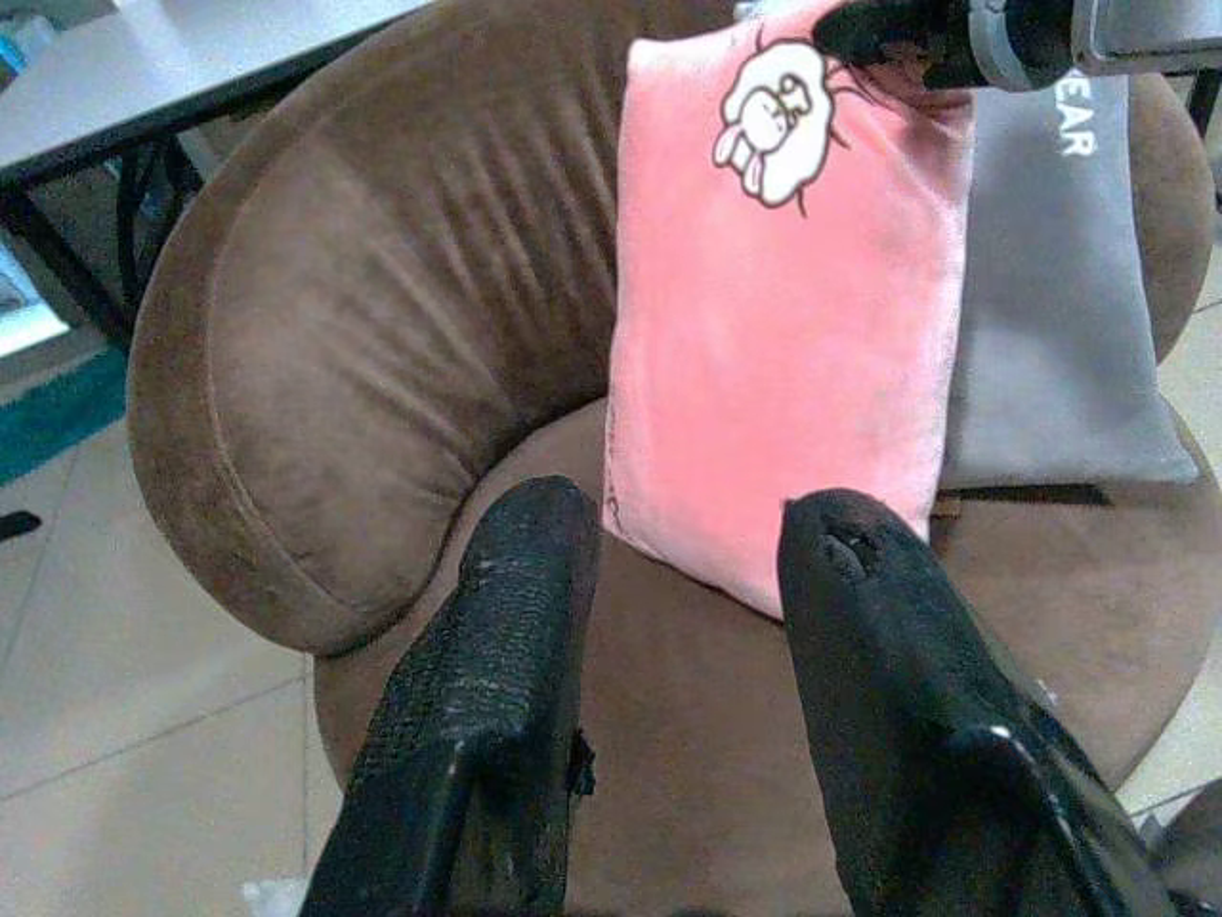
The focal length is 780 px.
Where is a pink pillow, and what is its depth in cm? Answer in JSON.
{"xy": [795, 186], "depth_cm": 46.5}
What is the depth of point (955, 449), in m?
0.571
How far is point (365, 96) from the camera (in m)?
0.704
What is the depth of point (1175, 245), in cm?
59.8
